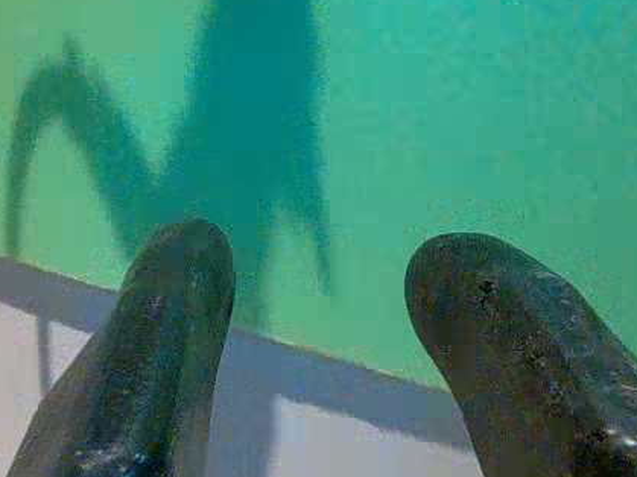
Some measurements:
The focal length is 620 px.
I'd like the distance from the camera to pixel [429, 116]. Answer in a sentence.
In this image, the depth of pixel [429, 116] is roughly 18.6 cm.
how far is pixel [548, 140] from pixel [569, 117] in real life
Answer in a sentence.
The 3D distance between pixel [569, 117] and pixel [548, 140] comes to 0.8 cm.
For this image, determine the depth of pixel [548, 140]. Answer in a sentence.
The scene depth at pixel [548, 140] is 17.9 cm.
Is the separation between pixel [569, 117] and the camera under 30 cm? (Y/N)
Y
